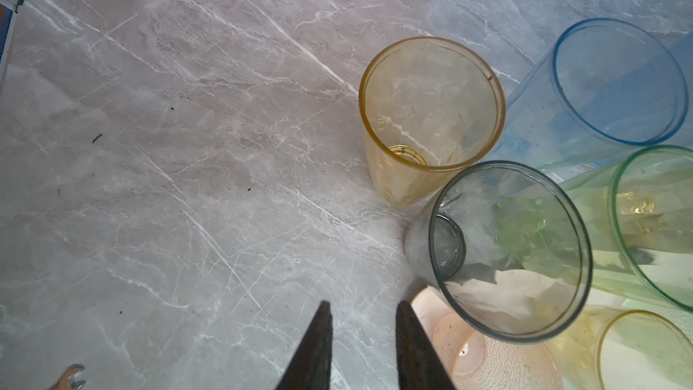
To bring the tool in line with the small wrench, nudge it left.
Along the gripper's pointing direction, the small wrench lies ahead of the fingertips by 6.5 cm.
